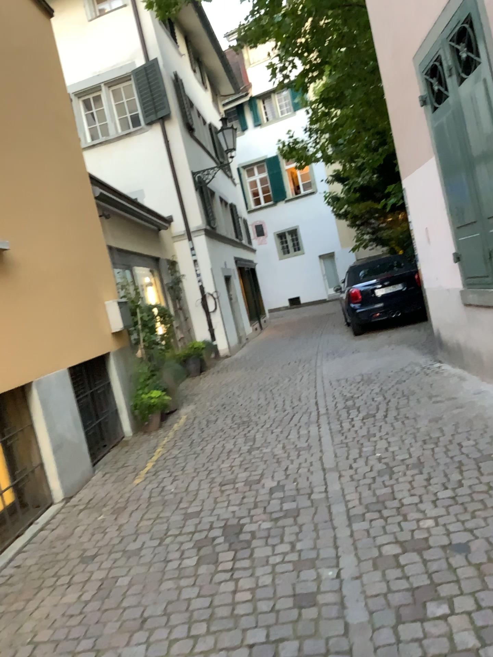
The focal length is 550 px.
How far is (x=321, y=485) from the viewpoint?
11.7 feet

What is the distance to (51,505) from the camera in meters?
4.32

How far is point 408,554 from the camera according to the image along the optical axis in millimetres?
2518

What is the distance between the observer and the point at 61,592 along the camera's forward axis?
285 centimetres

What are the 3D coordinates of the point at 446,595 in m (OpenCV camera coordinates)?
(0.80, 1.08, 2.17)

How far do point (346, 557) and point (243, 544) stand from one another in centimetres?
61

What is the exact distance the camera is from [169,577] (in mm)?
2777

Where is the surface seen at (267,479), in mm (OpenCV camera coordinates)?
(154, 1123, 3893)

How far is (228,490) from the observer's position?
386 centimetres

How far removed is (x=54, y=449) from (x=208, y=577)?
2172 mm

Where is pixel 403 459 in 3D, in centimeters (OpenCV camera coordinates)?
(105, 92, 366)

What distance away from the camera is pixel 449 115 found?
4.45 m

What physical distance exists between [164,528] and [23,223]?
2818 millimetres

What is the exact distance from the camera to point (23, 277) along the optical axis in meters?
4.37

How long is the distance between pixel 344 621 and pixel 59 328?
3.58m

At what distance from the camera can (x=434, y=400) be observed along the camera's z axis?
485 centimetres

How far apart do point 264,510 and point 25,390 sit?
2075 mm
